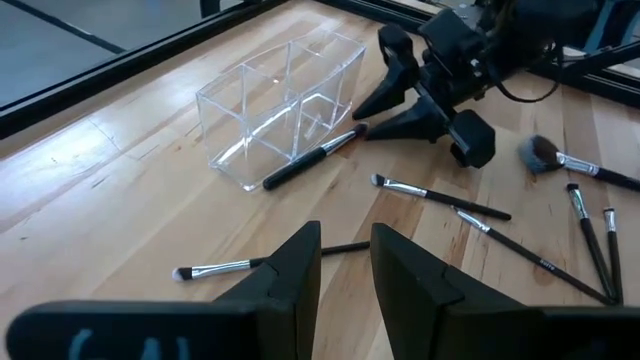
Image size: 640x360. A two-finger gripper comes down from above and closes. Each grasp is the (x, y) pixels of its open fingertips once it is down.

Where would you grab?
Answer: [[300, 86], [332, 99]]

